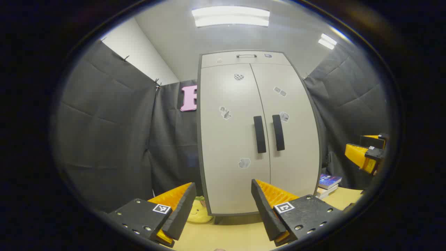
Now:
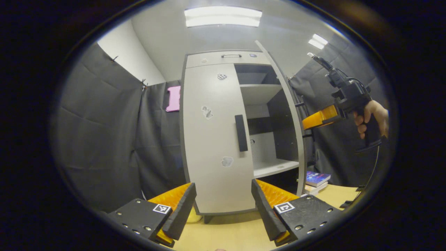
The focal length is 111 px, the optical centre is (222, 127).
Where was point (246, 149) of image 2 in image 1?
[264, 150]
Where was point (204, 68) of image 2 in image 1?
[220, 68]
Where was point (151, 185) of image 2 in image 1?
[163, 184]
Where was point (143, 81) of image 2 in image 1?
[156, 80]
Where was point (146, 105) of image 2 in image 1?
[160, 105]
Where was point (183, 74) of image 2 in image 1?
[199, 73]
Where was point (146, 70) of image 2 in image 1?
[158, 70]
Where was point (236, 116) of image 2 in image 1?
[255, 117]
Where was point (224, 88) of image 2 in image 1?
[241, 88]
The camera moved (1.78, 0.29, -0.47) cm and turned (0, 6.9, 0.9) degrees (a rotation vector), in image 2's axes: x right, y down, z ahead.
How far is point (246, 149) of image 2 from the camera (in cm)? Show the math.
Same point in image 1: (264, 150)
Lens distortion: too large to triangulate
Estimated depth ≈ 37.6 cm
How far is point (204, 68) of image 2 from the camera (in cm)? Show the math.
Same point in image 1: (220, 68)
Lens distortion: too large to triangulate
Estimated depth ≈ 49.4 cm
